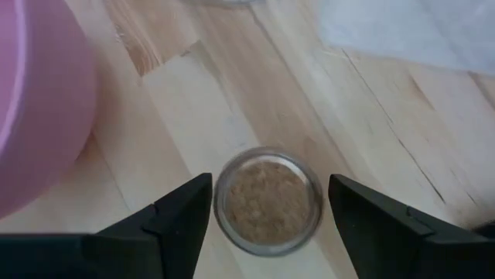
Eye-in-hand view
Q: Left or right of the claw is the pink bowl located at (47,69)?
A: Left
